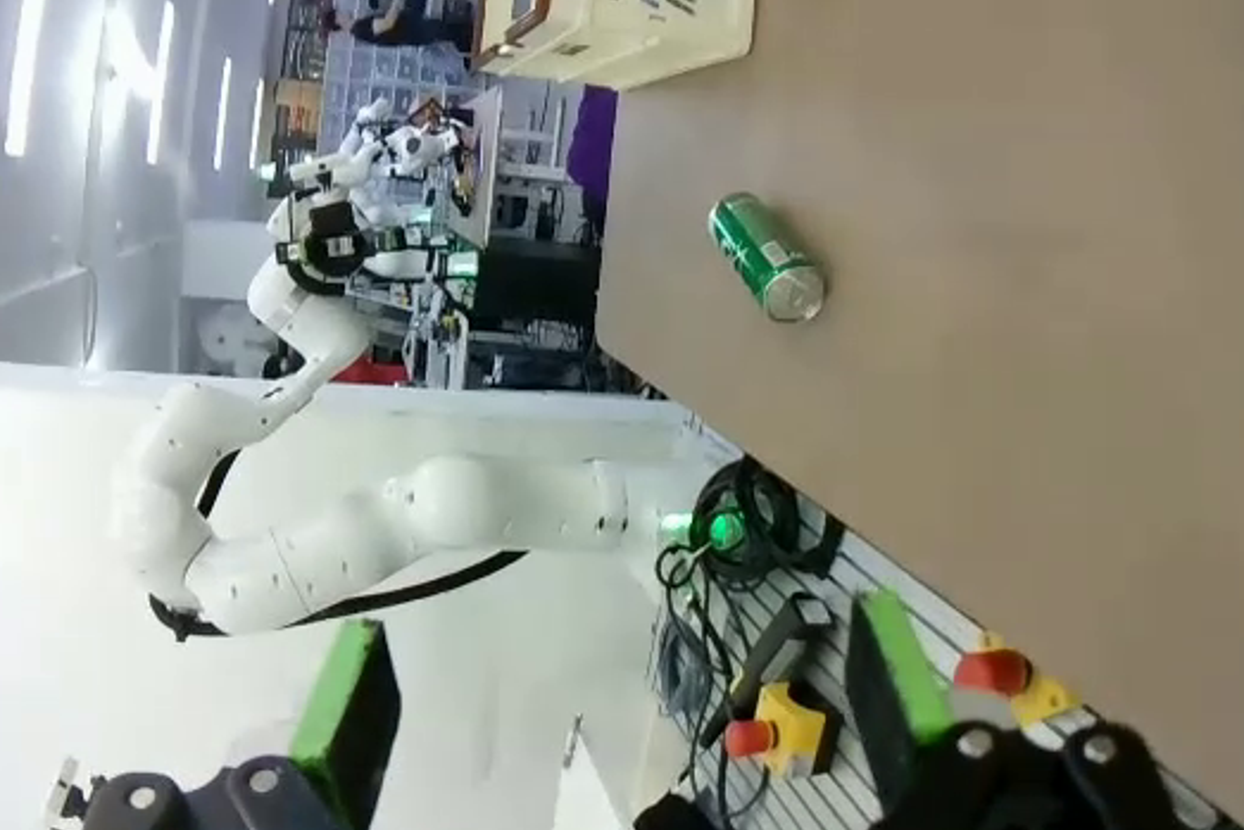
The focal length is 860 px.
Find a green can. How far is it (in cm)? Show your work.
Location: (748, 231)
Edges: (743, 278), (791, 238)
Apparent size = √((791 - 743)² + (278 - 238)²) = 62 px
Real size ≈ 4.8 cm
Distance = focal length × real size / apparent size = 860 × 4.8 / 62 = 66.6 cm
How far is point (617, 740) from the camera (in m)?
2.232
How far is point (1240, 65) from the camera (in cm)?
28.4
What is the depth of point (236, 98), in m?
5.663
